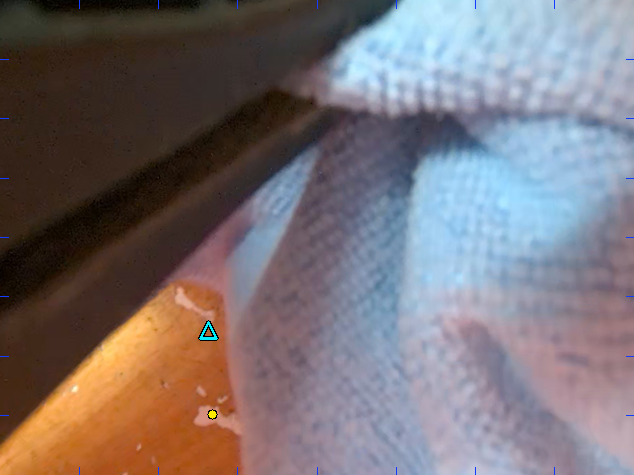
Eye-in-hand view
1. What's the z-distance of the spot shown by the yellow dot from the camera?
I'd say 6.1 inches.
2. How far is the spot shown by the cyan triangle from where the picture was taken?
About 5.8 inches from the camera.
